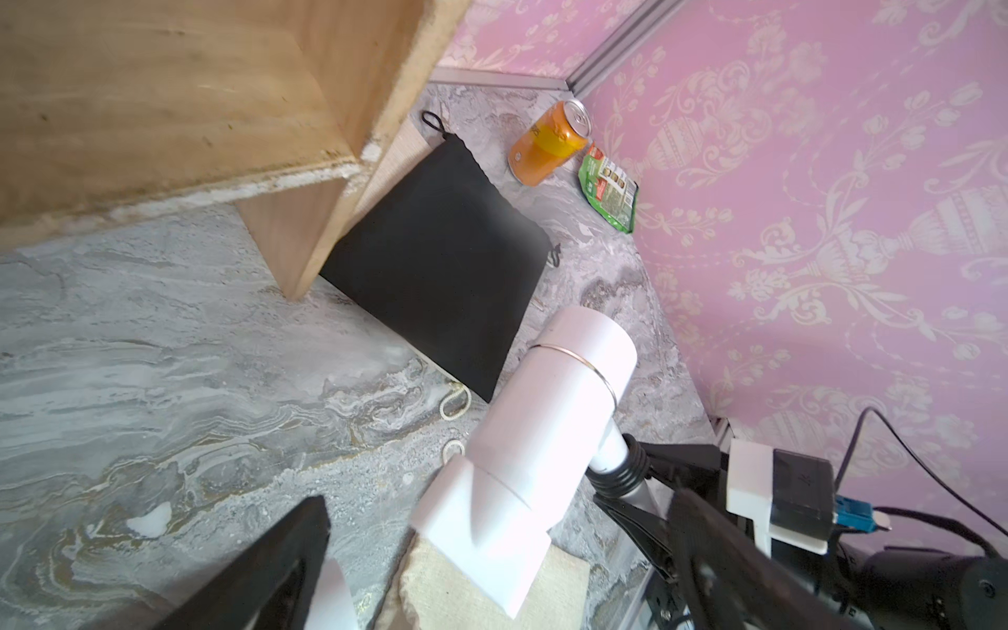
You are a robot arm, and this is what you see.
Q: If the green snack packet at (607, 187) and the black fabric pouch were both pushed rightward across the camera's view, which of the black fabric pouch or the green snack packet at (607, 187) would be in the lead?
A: the green snack packet
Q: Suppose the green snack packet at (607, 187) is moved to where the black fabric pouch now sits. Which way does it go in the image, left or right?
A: left
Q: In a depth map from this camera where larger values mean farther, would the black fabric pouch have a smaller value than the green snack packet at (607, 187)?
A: yes
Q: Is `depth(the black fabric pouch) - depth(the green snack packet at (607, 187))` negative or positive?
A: negative
